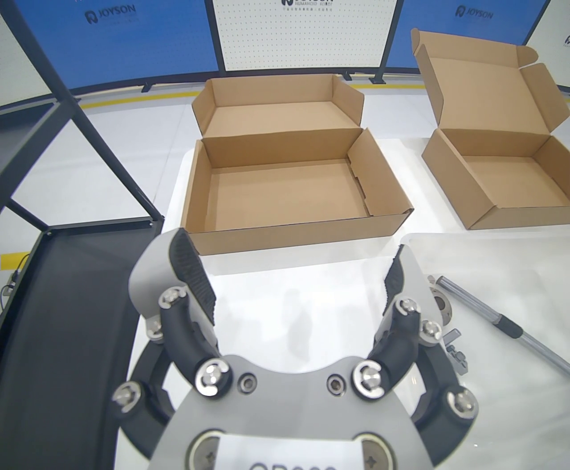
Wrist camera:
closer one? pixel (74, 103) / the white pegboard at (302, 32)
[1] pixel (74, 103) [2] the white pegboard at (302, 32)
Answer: [1]
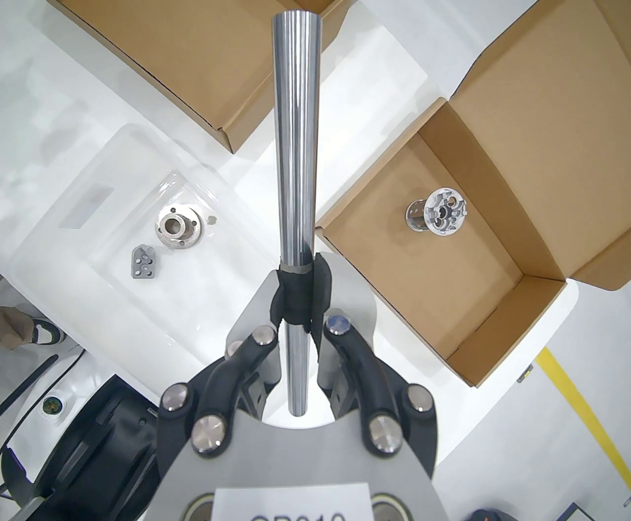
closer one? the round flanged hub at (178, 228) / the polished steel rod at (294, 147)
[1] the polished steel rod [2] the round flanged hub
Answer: [1]
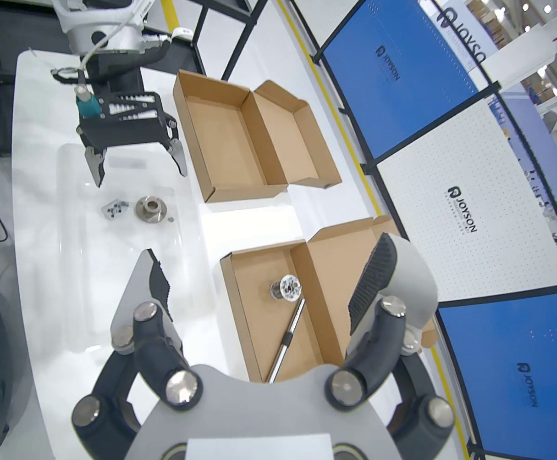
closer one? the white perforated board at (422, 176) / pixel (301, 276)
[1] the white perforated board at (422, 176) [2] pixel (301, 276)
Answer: [2]
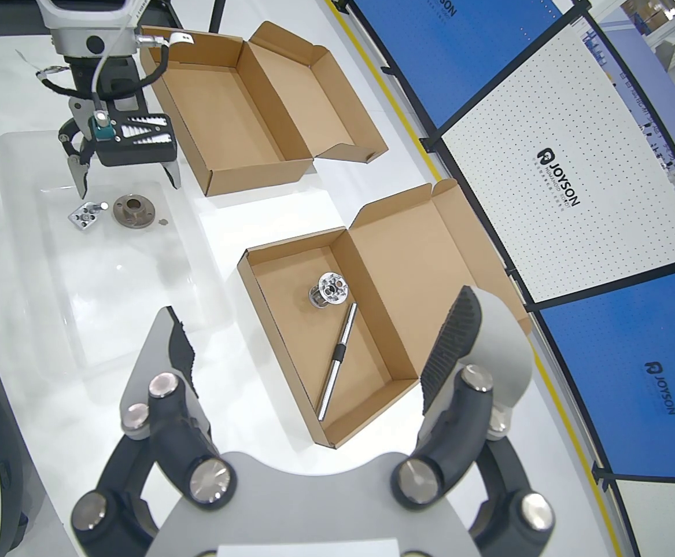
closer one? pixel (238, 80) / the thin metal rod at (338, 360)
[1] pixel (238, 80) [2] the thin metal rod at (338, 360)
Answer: [2]
